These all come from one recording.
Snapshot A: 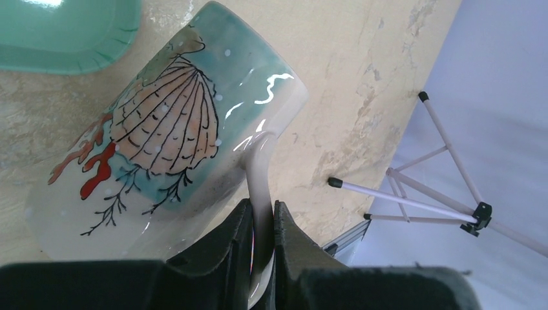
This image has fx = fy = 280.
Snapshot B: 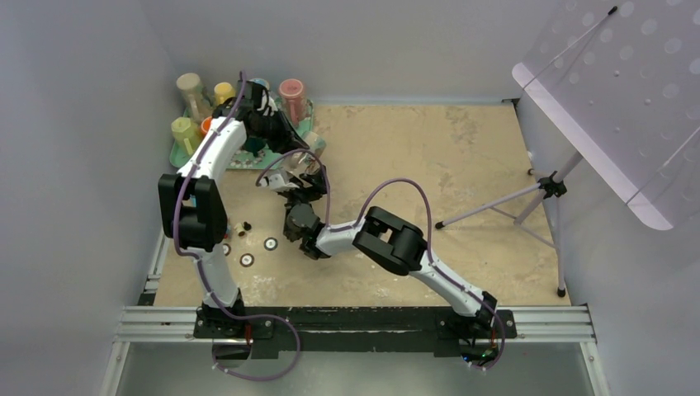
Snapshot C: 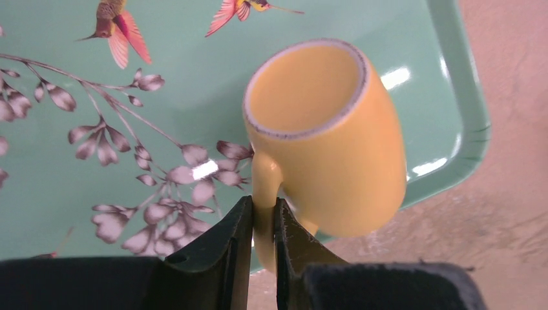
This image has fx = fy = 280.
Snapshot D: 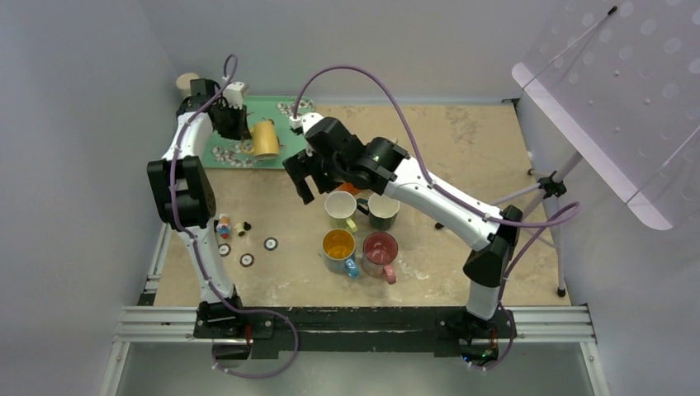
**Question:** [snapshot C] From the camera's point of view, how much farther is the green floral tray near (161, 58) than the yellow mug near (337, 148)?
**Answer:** about 8.0 centimetres

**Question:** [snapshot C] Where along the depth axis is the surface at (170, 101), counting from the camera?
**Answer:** about 21.1 centimetres

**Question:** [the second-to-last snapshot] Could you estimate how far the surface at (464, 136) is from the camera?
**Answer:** about 23.3 centimetres

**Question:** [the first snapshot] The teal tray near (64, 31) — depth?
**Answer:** about 18.0 centimetres

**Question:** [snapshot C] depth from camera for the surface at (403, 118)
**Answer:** about 22.8 centimetres

